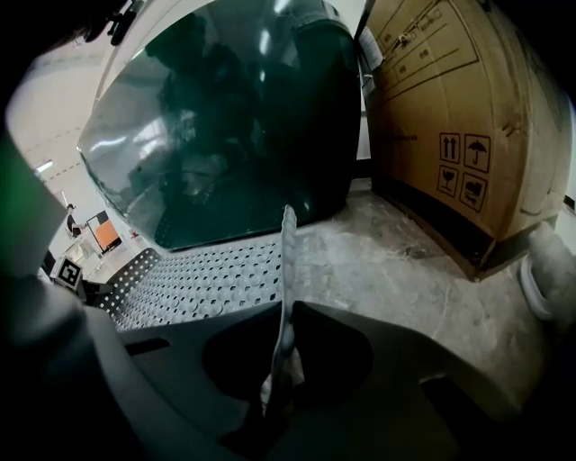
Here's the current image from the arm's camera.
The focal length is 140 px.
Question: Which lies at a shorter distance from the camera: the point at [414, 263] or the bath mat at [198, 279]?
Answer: the point at [414, 263]

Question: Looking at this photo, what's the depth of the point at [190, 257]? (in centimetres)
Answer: 33.5 cm

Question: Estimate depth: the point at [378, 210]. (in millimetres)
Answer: 335 mm

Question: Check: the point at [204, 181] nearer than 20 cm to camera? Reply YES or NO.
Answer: NO

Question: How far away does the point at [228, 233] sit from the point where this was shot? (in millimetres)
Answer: 357 mm

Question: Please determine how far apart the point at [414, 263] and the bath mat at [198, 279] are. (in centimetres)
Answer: 39.3 cm

